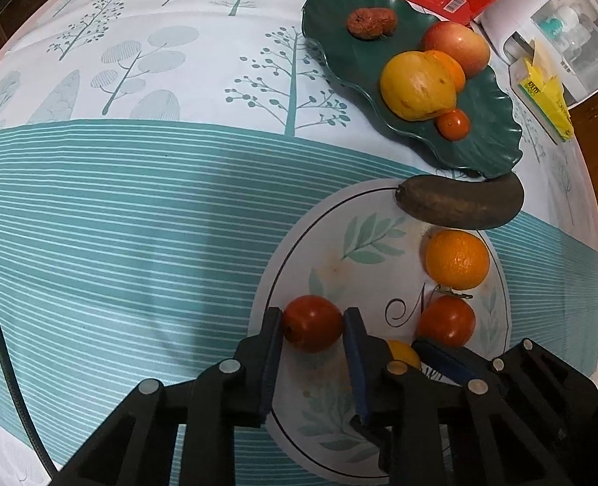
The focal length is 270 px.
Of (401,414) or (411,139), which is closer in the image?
(401,414)

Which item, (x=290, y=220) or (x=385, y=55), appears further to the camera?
(x=385, y=55)

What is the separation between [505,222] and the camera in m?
0.158

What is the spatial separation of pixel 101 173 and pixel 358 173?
155 mm

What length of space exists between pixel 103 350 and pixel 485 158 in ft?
0.954

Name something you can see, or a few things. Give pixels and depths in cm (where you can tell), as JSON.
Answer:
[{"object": "brown banana", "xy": [462, 202], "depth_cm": 13.9}, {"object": "white leaf-print plate", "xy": [310, 249], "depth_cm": 14.1}, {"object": "white appliance", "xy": [561, 33]}, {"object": "red tomato", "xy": [312, 324], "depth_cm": 10.9}, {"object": "green leaf dish", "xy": [481, 143], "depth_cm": 18.9}]

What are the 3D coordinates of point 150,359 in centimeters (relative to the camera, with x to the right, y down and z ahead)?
(-7.4, 5.7, 11.0)

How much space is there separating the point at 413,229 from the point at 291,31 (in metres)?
0.191

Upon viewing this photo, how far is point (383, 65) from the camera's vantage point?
18.4 centimetres

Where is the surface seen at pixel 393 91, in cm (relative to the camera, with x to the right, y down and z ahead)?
(6.1, -9.9, 14.9)

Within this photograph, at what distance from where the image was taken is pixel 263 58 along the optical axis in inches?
6.47

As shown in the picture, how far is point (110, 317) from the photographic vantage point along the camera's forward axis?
0.109m

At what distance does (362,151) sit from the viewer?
0.163 m

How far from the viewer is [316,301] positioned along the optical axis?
0.380 ft

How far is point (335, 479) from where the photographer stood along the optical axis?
11.4cm

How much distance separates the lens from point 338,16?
0.180m

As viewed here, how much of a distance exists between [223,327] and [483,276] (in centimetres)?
14.6

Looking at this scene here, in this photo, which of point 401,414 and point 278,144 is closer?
point 401,414
